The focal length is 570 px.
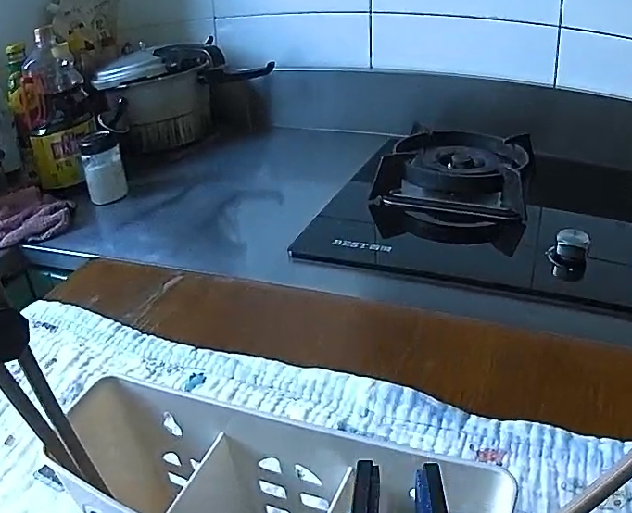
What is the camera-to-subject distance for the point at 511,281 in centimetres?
58.9

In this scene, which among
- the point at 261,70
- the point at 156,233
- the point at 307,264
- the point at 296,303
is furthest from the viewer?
the point at 261,70

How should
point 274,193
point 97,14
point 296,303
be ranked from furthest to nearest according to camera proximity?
point 97,14
point 274,193
point 296,303

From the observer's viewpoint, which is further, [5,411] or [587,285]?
[587,285]

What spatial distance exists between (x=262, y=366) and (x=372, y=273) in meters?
0.199

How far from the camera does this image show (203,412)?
0.244 meters

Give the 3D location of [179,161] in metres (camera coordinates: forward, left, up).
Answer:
(0.988, 0.243, 0.171)

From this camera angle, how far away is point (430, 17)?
3.010 ft

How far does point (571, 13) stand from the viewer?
0.812 metres

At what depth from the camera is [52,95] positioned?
0.859 meters

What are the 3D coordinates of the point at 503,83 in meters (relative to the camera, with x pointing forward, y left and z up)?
(0.898, -0.305, 0.299)

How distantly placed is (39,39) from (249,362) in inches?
27.69

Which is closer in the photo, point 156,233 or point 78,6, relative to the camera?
point 156,233

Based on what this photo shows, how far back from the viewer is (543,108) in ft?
2.909

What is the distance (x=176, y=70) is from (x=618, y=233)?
0.756 metres

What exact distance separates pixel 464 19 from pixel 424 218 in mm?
410

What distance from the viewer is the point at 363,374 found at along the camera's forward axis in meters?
0.459

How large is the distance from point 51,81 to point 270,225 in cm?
47.7

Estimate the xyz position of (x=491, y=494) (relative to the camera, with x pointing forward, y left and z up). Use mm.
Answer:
(191, -64, -87)

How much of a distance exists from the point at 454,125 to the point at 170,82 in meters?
0.505

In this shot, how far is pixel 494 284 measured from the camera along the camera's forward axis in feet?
1.928

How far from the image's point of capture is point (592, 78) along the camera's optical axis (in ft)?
2.781

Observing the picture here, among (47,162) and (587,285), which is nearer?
(587,285)
